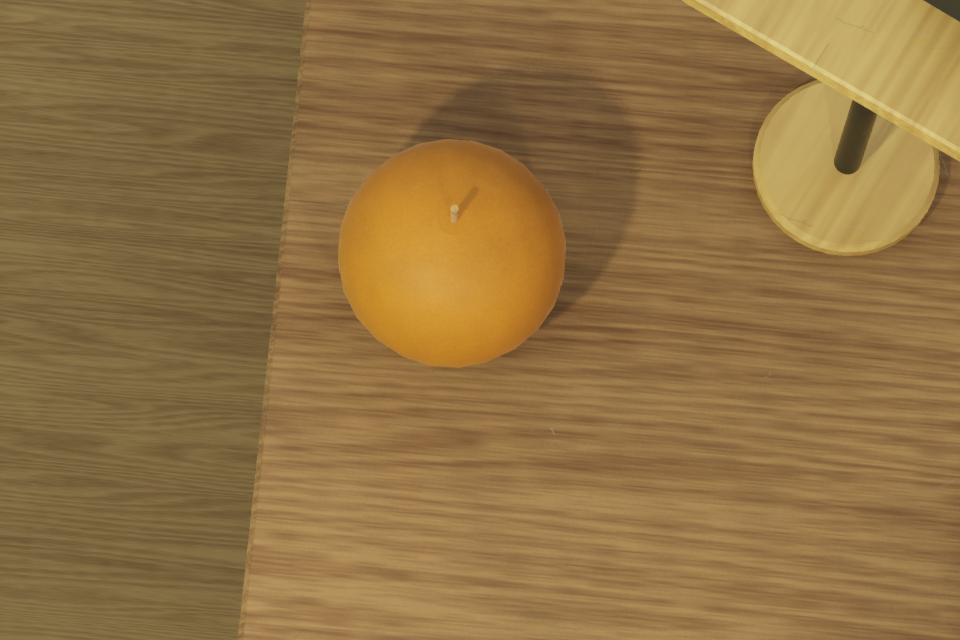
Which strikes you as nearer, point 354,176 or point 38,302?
point 354,176

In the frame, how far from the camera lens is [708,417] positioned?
4.480 feet

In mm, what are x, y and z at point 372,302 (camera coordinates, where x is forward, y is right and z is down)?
(1323, -34, -6)

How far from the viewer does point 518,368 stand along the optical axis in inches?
53.90

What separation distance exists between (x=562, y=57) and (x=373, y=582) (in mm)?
192

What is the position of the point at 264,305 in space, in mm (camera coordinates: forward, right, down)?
(2057, -106, -7)

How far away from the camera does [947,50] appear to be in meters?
1.21

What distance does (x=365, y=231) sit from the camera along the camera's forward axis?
1.32 m

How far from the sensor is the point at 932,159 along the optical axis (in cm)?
138.6

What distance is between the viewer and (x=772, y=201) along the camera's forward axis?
1380 millimetres

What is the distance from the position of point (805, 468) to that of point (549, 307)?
0.334 ft

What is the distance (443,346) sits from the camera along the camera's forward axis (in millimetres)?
1324

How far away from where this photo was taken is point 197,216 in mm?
2070

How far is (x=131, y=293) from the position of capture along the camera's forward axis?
205.7 cm

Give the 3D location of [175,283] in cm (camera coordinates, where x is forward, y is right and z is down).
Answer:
(206.0, -15.0, -1.8)

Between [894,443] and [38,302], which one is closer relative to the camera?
[894,443]

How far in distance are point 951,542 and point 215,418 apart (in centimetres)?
74.1

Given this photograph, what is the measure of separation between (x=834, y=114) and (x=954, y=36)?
18.0cm

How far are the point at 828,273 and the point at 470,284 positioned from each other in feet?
0.45

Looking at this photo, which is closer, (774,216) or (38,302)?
(774,216)

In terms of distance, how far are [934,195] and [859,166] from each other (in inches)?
1.06
